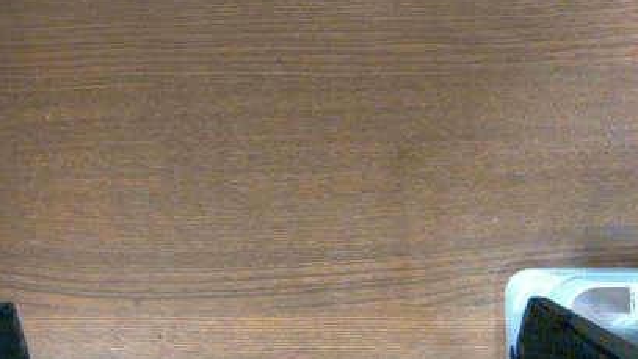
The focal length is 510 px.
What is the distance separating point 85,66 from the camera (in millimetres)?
386

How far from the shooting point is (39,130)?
1.261 ft

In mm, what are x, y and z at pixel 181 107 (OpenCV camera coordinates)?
(-107, -56, 384)

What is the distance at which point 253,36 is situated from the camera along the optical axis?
1.269 feet

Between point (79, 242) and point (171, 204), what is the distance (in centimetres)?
7.8

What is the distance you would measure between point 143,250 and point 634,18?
0.404 metres

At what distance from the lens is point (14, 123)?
38.5cm

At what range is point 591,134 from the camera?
38.3 cm

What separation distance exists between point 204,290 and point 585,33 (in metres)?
0.341

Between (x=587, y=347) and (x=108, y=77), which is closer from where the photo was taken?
(x=587, y=347)

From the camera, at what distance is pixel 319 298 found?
14.86 inches

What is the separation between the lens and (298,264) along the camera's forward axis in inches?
14.90

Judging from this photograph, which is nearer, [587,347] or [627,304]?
[587,347]

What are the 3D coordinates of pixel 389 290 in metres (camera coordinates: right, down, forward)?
(0.050, 0.080, 0.377)

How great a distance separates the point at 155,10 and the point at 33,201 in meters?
0.179

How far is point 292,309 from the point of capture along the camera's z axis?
377 mm

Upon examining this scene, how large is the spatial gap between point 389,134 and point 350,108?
1.36 inches

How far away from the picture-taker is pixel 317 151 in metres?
0.382

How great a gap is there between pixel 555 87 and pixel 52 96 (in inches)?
15.18

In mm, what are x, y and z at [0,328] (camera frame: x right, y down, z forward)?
(-55, 26, 85)
